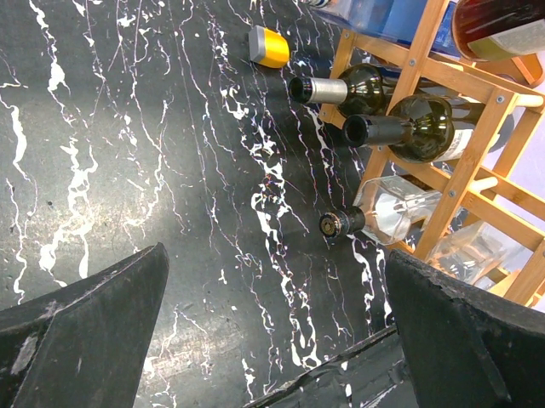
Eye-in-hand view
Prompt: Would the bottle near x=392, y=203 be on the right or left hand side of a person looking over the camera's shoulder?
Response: Right

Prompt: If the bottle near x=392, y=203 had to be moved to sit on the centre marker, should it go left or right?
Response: Left

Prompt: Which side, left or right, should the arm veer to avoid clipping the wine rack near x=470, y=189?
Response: Left

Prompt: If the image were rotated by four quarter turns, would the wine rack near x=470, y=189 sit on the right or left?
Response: Right

